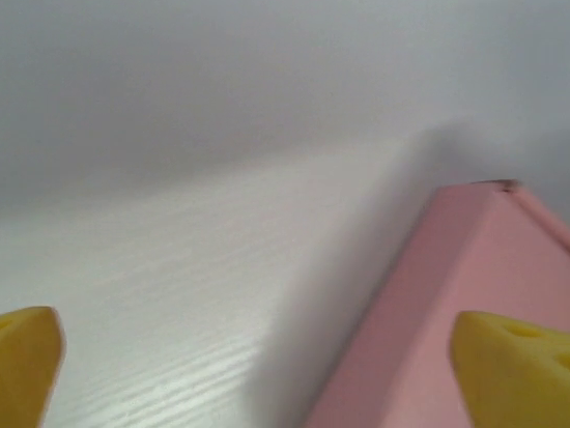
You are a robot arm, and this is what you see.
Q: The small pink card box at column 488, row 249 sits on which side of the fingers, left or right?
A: right
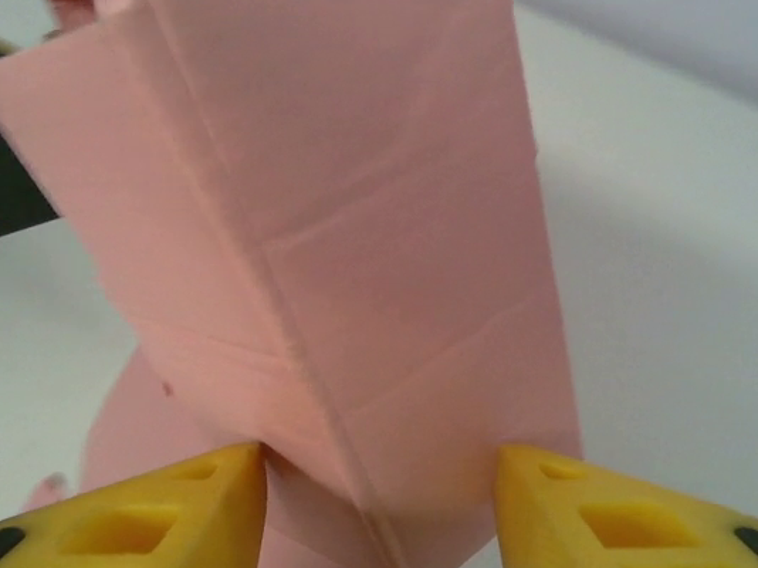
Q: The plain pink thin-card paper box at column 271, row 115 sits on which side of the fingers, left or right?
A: left
